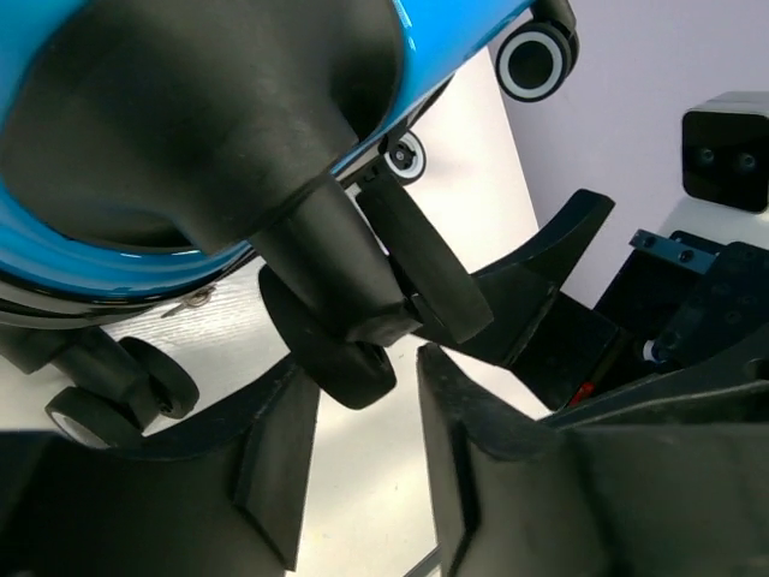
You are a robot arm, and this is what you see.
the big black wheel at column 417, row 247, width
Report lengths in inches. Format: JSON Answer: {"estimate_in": 0.6}
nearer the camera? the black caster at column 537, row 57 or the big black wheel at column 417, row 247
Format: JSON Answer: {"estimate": "big black wheel"}
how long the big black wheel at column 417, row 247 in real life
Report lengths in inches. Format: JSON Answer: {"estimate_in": 2.0}
